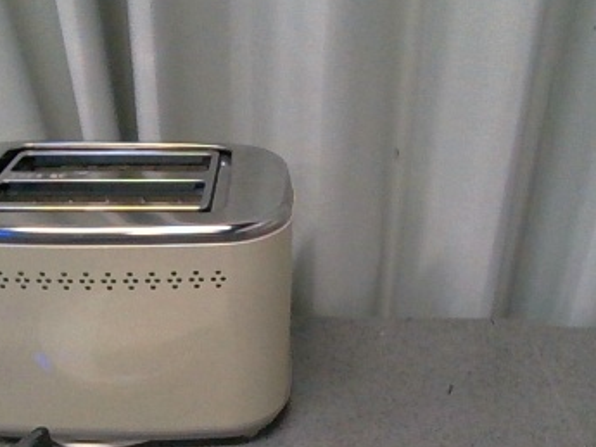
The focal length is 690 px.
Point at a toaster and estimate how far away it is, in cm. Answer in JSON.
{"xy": [106, 283], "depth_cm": 42.4}
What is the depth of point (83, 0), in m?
0.54
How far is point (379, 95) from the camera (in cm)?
59.9
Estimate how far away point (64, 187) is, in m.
0.46
